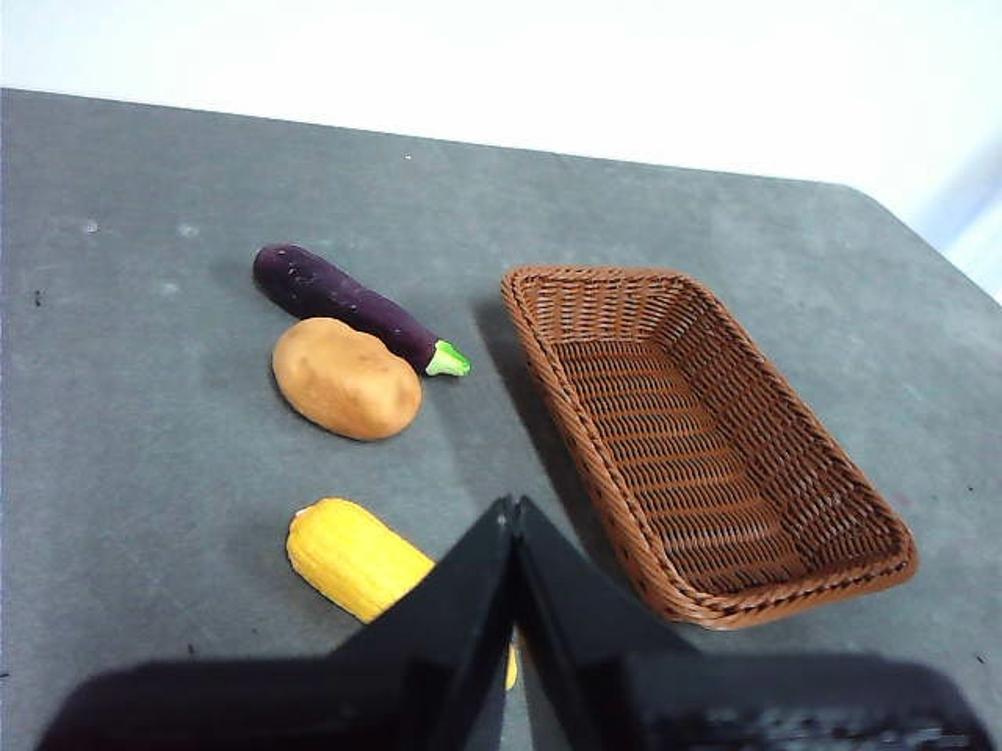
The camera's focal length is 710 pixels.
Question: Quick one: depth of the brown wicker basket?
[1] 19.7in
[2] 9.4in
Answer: 1

